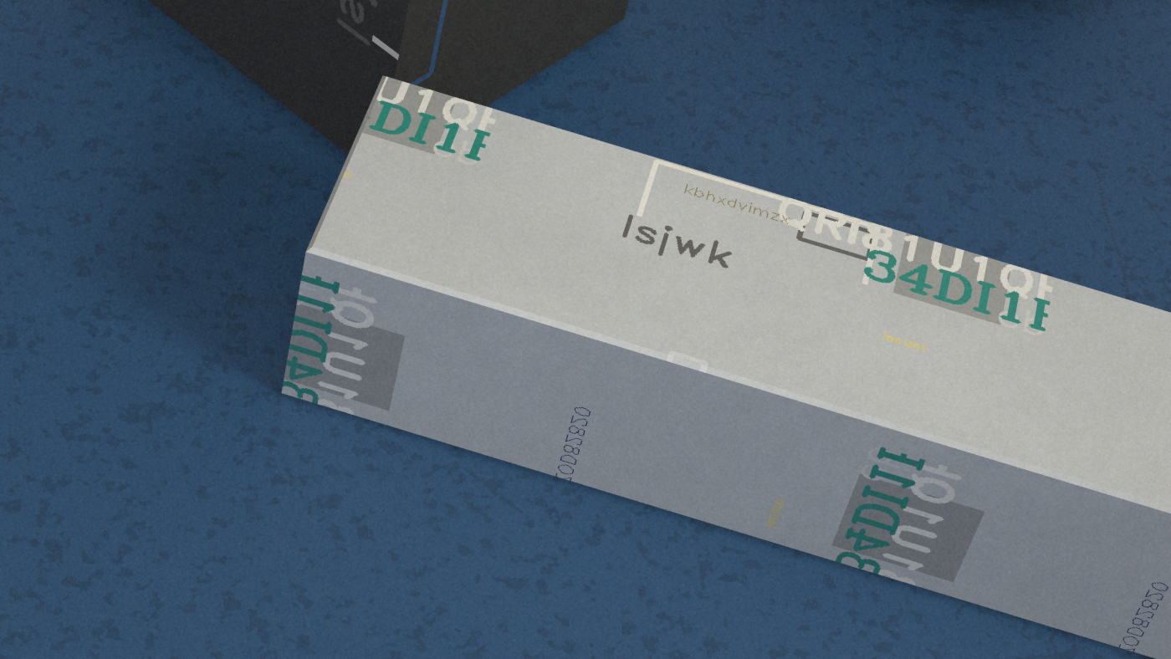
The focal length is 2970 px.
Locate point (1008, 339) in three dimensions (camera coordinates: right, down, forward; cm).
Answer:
(7.2, 0.2, 50.8)

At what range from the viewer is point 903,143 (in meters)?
0.594

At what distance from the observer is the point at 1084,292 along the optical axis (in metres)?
0.519

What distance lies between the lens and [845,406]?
1.607ft

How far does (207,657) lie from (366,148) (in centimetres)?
9.3

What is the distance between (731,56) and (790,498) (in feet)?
0.419

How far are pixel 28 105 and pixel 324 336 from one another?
0.292 feet

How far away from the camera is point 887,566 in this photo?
51.2 centimetres

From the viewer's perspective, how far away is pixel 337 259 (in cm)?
49.1

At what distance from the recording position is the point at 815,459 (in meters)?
0.498

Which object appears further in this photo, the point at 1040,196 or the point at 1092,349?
the point at 1040,196

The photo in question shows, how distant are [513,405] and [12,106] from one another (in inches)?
4.69

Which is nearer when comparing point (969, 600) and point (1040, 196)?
point (969, 600)

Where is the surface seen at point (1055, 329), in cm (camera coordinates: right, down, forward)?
(8.1, 0.0, 51.1)

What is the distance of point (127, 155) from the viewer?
0.551 m

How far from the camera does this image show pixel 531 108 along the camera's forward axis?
0.580 metres

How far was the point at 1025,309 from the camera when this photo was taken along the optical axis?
51.3cm

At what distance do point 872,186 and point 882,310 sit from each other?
81 mm

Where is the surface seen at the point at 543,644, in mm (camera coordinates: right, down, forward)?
(-7, 52, 491)

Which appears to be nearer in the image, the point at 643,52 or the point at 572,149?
the point at 572,149

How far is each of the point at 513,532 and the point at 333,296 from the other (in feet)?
0.167
